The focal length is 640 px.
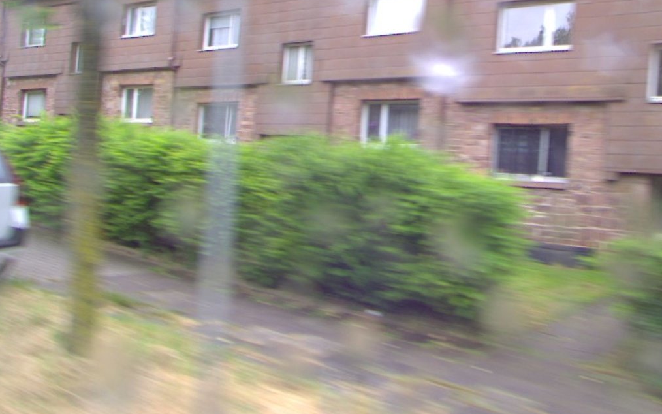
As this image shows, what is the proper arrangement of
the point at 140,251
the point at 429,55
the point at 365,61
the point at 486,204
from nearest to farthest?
the point at 486,204, the point at 140,251, the point at 429,55, the point at 365,61

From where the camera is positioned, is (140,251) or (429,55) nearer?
(140,251)

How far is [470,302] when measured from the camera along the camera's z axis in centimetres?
603

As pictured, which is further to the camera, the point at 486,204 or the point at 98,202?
the point at 486,204

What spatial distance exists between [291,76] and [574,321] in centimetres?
1202

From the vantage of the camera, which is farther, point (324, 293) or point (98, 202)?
point (324, 293)

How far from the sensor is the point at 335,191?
6.61 metres

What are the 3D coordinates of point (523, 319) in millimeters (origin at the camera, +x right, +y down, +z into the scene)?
(2151, 1212, 7054)

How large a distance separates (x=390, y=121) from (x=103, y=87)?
12.5 m

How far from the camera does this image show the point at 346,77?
53.3 feet

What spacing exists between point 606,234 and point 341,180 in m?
8.06

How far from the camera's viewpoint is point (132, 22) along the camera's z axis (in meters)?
22.2

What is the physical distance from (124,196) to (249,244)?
2.16 meters

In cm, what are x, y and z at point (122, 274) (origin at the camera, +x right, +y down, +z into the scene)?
(-233, 73, 758)

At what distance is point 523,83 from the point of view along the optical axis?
1343 cm

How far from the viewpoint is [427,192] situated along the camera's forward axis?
19.9 feet

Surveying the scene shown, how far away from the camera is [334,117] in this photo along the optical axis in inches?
658

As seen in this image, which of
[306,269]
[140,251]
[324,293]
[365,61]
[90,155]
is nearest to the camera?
[90,155]

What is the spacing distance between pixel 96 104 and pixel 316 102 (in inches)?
511

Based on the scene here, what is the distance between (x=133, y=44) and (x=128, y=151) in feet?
46.4

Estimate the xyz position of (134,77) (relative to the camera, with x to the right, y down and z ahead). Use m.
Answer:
(-6.33, -4.08, 21.66)

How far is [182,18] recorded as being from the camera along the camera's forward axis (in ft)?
66.1

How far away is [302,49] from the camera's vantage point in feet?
57.4
